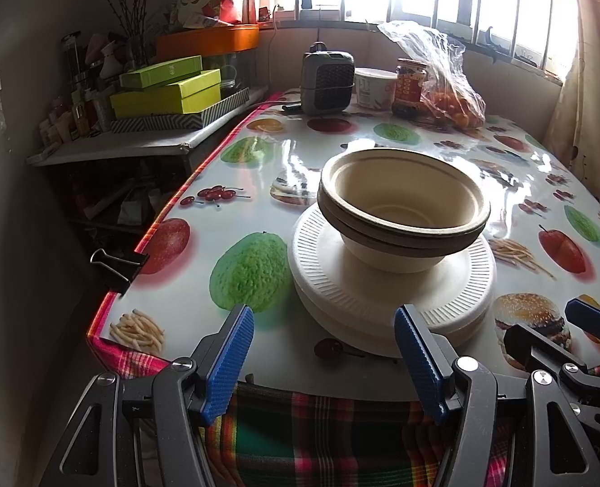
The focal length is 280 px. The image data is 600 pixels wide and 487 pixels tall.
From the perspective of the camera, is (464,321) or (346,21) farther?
(346,21)

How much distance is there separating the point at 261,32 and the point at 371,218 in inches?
33.28

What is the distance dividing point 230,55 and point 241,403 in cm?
77.5

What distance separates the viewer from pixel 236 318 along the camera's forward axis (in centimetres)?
10.5

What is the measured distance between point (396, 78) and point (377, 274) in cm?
51.8

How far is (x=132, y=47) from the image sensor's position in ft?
2.00

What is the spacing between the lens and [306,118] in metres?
0.51

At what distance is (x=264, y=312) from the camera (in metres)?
0.21

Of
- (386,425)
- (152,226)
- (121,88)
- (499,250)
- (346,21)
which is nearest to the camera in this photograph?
(386,425)

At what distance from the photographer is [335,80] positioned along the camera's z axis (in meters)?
0.47

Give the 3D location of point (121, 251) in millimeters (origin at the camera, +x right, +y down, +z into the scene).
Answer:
(-655, 31, 861)

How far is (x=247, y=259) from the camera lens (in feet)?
0.81

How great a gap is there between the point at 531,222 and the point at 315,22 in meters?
0.79

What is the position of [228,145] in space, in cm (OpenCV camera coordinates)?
(-12.1, -16.0, 42.9)

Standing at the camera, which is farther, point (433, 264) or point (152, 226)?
point (152, 226)

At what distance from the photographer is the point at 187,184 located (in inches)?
13.59

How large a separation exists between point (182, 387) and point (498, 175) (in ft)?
1.61

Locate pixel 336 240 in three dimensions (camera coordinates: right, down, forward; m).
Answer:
(0.031, -0.003, 0.237)

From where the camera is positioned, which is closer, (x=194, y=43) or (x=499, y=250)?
(x=499, y=250)

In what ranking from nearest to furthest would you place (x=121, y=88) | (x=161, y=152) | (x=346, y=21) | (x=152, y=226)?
(x=152, y=226) < (x=161, y=152) < (x=121, y=88) < (x=346, y=21)

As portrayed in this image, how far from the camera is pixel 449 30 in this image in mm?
582

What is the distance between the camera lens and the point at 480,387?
0.06 m

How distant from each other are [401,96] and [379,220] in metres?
0.50
